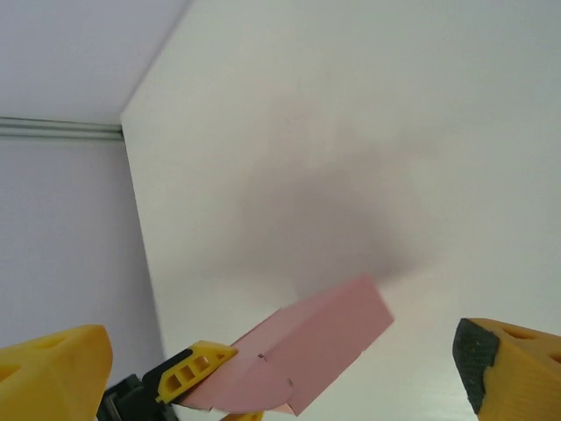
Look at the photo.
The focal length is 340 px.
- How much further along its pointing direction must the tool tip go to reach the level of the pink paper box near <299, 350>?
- ~3.4 in
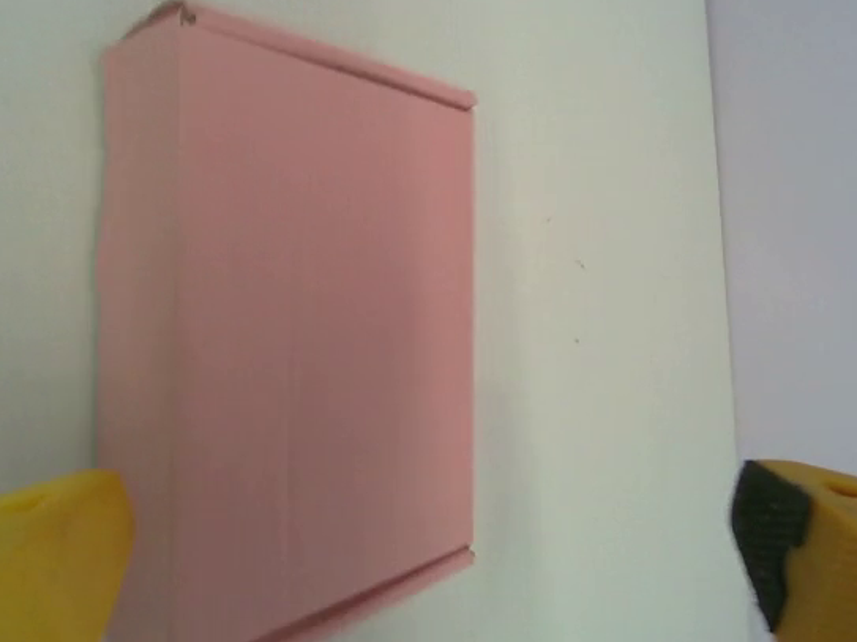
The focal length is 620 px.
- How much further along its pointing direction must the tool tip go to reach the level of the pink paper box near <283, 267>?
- ~2.5 in
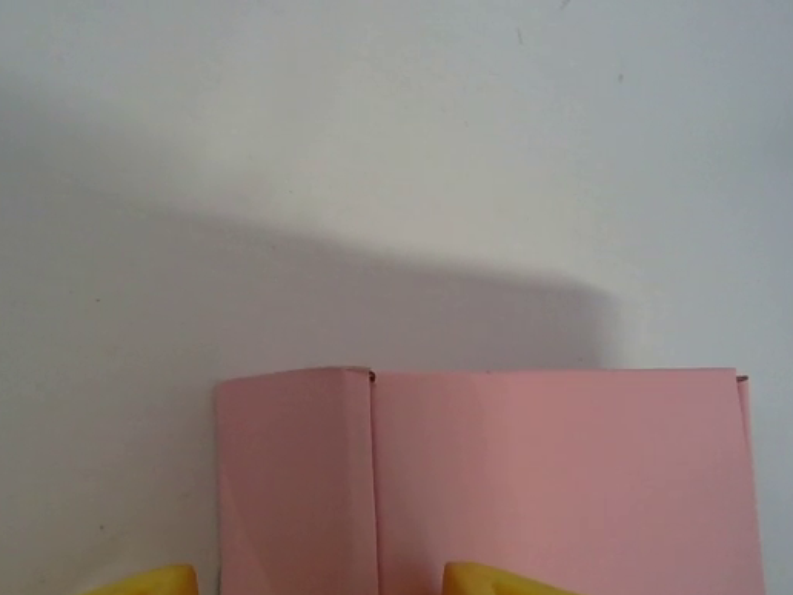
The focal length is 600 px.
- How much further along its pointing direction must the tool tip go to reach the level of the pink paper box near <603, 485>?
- ~1.3 in
